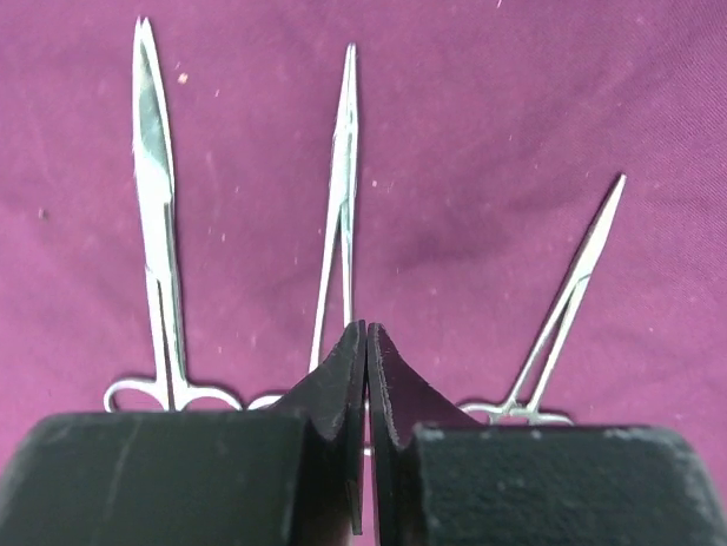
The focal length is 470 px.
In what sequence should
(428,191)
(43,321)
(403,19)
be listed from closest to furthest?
(403,19)
(428,191)
(43,321)

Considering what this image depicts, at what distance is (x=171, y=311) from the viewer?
0.565 feet

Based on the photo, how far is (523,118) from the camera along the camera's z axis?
0.460 feet

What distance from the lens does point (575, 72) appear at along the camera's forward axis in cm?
13.4

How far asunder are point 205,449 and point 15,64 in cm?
15.5

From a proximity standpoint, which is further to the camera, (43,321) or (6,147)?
(43,321)

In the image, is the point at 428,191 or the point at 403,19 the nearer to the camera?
the point at 403,19

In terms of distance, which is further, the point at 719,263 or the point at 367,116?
the point at 719,263

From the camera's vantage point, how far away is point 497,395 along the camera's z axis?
0.190m

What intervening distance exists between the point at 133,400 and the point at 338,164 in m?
0.133

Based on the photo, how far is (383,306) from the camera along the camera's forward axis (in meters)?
0.171

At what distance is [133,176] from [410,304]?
0.339 ft

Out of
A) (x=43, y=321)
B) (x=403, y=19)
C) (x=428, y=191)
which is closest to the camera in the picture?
(x=403, y=19)

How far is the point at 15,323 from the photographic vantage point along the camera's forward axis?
17.6 centimetres

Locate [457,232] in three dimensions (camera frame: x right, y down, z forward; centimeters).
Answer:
(3.2, -1.4, 15.8)

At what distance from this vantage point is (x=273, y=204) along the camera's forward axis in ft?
0.506

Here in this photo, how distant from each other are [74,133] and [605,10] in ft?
0.526

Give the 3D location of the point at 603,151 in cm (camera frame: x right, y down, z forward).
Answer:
(7.6, -3.8, 14.5)

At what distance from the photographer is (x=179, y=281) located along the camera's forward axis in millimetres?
168

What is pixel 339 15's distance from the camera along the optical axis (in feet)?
0.422

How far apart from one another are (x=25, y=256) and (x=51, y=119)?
0.170 ft

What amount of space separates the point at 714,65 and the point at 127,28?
169mm

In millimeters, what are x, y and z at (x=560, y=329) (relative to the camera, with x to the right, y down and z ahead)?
(75, 22, 175)
